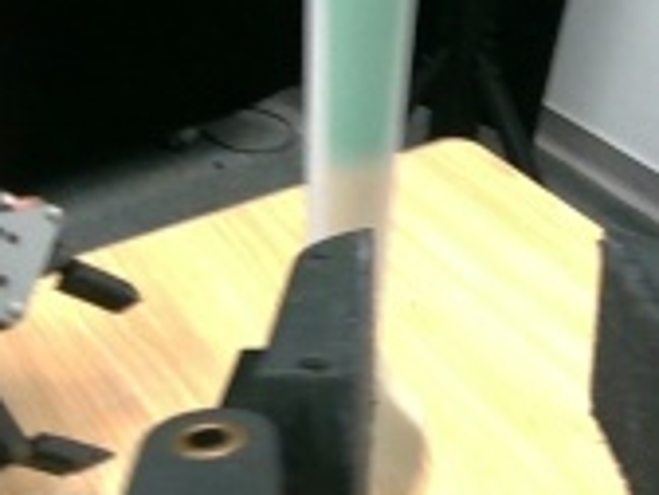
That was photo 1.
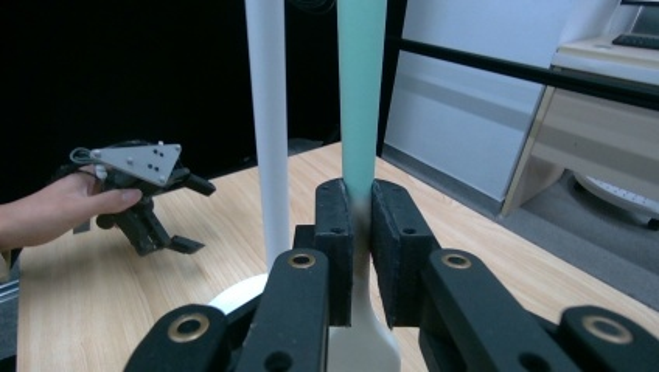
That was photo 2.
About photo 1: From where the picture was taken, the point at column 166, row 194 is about 182.4 cm away.
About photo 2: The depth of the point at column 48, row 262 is 42.8 cm.
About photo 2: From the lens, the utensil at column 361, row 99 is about 8.6 cm away.
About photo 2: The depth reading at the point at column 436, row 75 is 158.6 cm.
